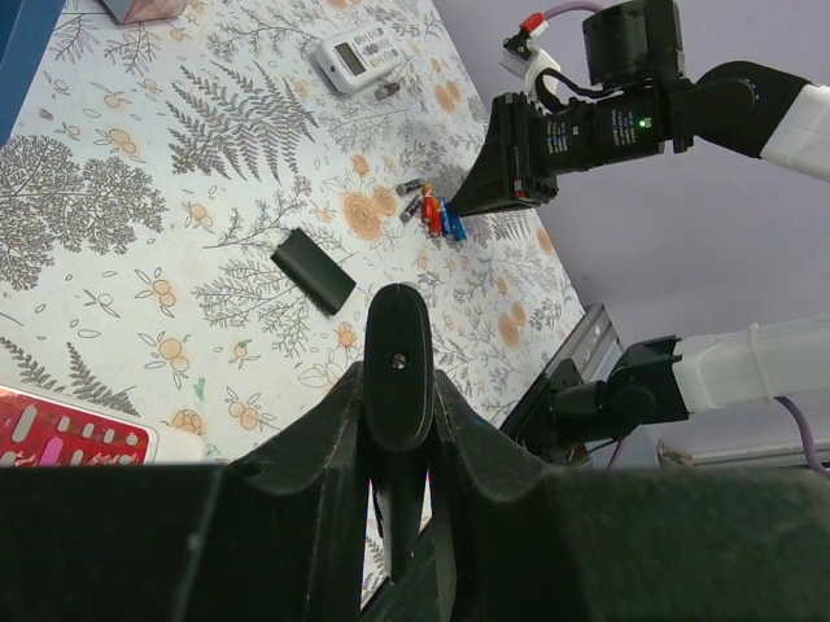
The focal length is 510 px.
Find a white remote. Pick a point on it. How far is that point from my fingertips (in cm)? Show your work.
Where the fingertips would meet: pixel (400, 377), depth ≈ 14.9 cm
White remote: pixel (355, 57), depth ≈ 47.5 cm
Ahead = object depth − fingertip depth = 47.5 − 14.9 = 32.6 cm
Right of the fingertips ≈ -4.5 cm
Down from the fingertips ≈ -26.1 cm
Distance = √(ahead² + right² + down²) = √(32.6² + (-4.5)² + (-26.1)²) = 42.0 cm
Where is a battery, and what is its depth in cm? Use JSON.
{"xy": [413, 184], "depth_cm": 50.6}
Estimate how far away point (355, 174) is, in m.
0.453
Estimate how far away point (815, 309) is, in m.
0.651
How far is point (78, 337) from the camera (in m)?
0.248
